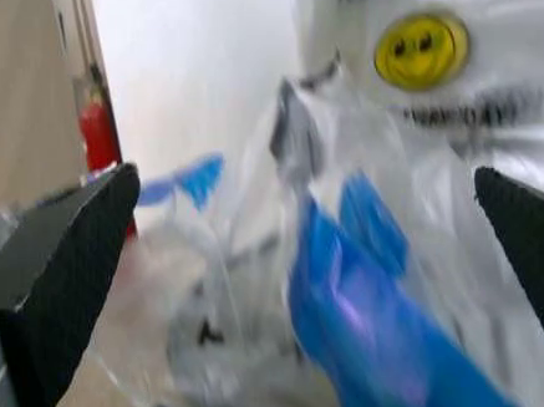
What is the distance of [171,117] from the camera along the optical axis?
81.7cm

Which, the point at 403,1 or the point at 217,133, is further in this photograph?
the point at 217,133

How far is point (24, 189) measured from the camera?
205.3 cm

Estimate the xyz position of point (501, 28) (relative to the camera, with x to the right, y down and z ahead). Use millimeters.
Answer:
(212, -122, 369)

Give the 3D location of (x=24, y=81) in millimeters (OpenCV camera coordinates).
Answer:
(-1274, -470, 2012)

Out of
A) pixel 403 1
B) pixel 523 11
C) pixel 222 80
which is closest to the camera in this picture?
pixel 523 11

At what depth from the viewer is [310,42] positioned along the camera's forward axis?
0.480m

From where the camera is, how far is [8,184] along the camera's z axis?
199.6 cm

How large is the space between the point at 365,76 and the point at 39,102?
208.5 centimetres

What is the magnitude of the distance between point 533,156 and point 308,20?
25.5cm

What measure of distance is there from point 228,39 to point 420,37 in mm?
334

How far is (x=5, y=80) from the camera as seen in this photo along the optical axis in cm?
194.6

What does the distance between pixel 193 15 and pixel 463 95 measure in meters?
0.480

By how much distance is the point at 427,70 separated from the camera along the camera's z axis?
43.7cm

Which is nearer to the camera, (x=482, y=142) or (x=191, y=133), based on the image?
(x=482, y=142)

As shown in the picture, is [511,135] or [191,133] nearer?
[511,135]

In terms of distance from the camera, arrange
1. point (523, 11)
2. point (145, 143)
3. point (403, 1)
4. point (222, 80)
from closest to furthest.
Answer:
1. point (523, 11)
2. point (403, 1)
3. point (222, 80)
4. point (145, 143)

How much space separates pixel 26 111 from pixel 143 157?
59.30 inches

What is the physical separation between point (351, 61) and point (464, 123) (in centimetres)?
14.9

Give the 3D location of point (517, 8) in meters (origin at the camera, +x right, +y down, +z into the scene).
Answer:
(0.219, -0.131, 0.356)

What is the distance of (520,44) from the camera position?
14.16 inches

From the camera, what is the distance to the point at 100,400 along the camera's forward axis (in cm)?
75.5

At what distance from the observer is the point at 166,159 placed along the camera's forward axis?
863 millimetres
